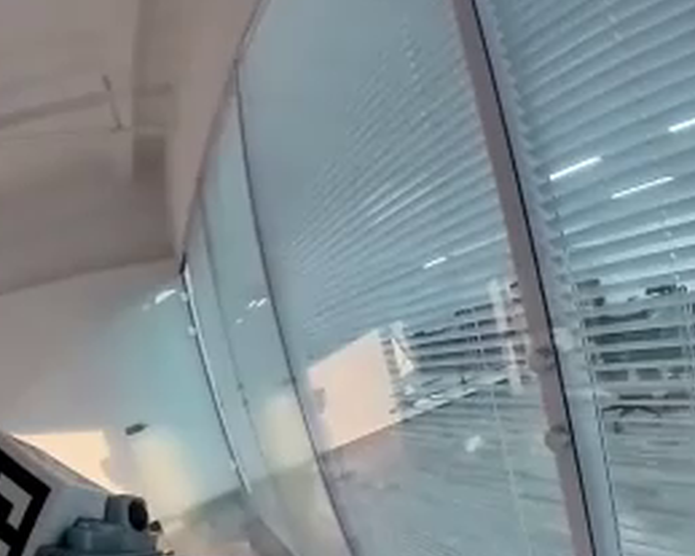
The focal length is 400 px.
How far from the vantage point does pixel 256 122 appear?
1431mm

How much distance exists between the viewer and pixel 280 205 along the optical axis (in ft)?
4.243

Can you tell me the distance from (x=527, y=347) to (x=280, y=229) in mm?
966

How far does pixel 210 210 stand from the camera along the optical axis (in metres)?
2.320

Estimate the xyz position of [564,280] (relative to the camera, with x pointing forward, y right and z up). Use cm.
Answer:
(42.9, 24.9, 0.4)

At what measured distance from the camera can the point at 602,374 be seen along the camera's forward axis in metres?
0.389

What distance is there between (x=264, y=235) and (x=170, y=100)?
258.3 centimetres

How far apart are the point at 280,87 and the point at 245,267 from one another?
0.764 metres

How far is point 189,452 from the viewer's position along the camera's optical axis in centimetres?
392.1

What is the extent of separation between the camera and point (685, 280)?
0.297 metres

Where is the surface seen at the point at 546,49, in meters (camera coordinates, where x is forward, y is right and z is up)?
(0.427, 0.210, 0.284)

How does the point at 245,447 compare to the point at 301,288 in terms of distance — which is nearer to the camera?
the point at 301,288

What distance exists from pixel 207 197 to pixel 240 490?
3015 millimetres

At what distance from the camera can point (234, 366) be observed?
2421 millimetres

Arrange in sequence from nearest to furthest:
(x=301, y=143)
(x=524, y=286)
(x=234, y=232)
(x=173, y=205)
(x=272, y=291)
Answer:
(x=524, y=286), (x=301, y=143), (x=272, y=291), (x=234, y=232), (x=173, y=205)

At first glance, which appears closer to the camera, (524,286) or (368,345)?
(524,286)

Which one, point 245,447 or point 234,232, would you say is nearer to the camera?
point 234,232

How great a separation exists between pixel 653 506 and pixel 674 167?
39.0 centimetres

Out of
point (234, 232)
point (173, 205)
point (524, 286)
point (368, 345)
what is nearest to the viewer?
point (524, 286)

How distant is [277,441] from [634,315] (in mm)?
1810

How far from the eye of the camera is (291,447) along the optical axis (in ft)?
5.502

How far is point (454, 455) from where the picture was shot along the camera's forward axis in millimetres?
667

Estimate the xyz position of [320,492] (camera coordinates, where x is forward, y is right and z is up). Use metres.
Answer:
(1.473, -0.146, -0.805)
